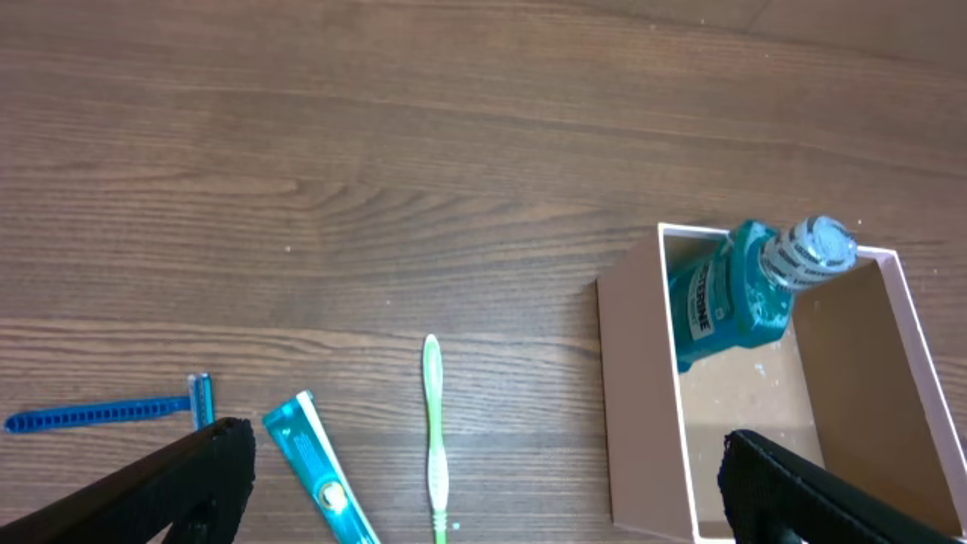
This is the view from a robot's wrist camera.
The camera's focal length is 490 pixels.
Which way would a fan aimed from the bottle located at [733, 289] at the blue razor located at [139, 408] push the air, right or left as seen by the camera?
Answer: left
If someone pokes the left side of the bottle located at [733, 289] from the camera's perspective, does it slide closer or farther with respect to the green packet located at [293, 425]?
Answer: farther
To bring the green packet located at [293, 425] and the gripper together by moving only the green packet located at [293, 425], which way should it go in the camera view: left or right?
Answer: right
